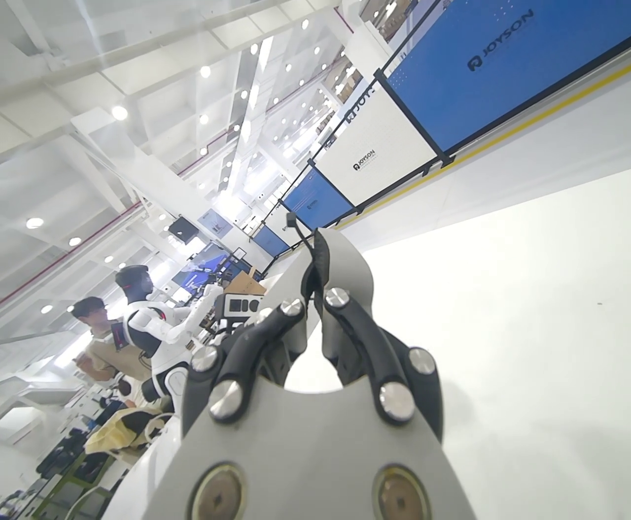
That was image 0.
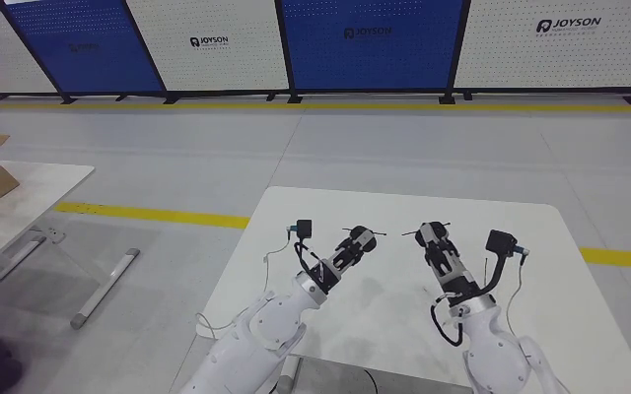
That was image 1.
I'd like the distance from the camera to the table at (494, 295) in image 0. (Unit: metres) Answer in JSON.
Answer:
{"value_m": 0.34}
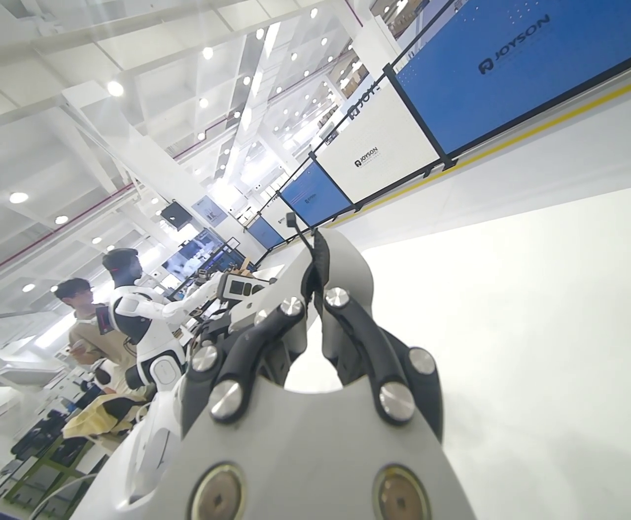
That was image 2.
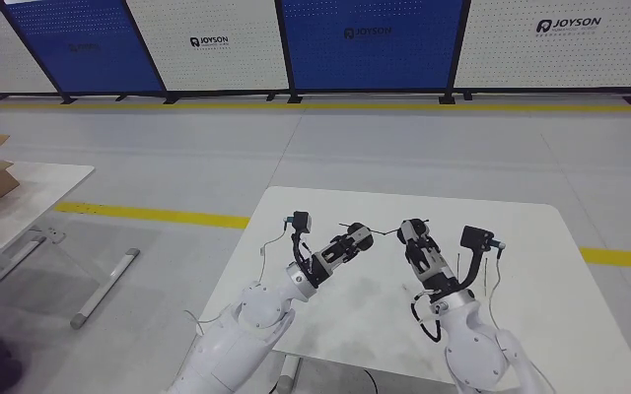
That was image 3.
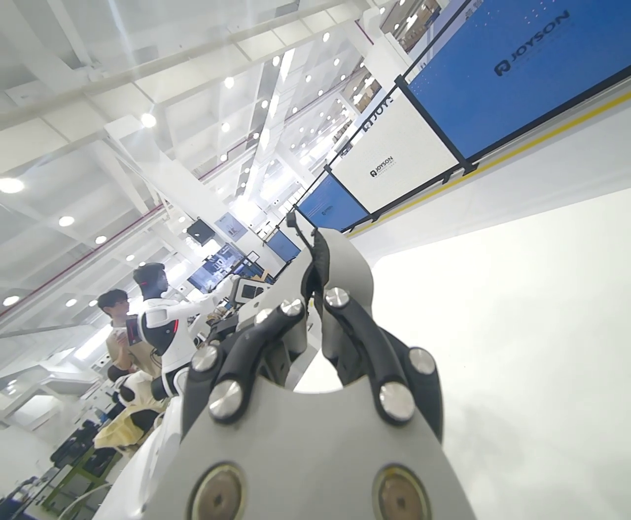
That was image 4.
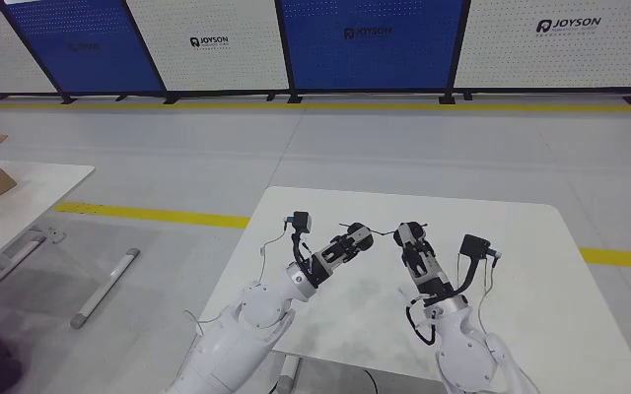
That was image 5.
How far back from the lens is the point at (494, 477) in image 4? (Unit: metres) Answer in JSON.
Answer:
{"value_m": 0.21}
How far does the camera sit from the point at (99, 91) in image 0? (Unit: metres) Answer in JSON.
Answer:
{"value_m": 4.39}
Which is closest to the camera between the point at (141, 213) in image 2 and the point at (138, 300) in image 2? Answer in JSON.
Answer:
{"value": "point at (138, 300) in image 2"}
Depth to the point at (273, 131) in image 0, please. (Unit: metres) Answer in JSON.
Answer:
{"value_m": 6.94}
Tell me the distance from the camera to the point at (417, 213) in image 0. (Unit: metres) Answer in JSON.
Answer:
{"value_m": 2.07}
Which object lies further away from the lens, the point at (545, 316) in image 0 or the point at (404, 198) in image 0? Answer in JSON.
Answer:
{"value": "point at (404, 198) in image 0"}
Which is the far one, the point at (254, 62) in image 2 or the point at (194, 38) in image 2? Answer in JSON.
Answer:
{"value": "point at (254, 62) in image 2"}
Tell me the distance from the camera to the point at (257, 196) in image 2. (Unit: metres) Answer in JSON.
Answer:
{"value_m": 6.54}
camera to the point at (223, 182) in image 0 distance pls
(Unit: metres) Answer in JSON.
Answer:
{"value_m": 7.40}
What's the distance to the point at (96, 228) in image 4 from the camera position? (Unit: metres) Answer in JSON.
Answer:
{"value_m": 5.88}
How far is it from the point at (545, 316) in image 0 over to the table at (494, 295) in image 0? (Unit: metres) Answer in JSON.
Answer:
{"value_m": 0.07}
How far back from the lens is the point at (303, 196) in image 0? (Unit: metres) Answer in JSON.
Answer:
{"value_m": 3.74}
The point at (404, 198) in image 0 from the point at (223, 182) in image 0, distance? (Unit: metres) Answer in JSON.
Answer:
{"value_m": 6.65}
